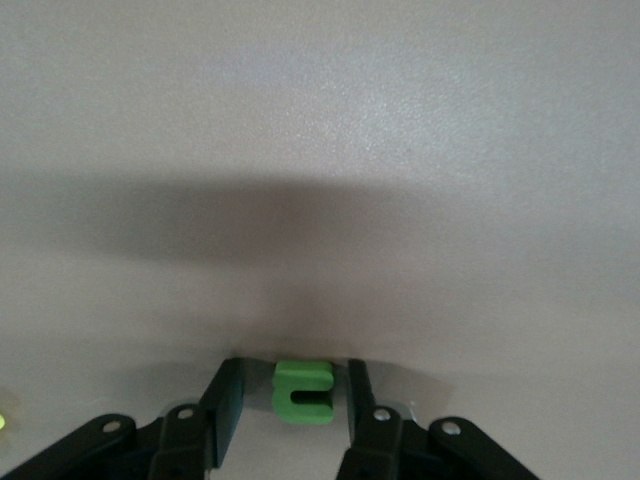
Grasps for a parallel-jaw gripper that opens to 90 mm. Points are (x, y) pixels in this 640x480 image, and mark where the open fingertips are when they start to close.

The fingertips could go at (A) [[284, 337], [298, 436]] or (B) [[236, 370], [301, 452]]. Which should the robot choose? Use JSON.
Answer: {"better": "A", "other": "slips"}

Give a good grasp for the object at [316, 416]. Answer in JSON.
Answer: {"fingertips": [[265, 348], [335, 430]]}

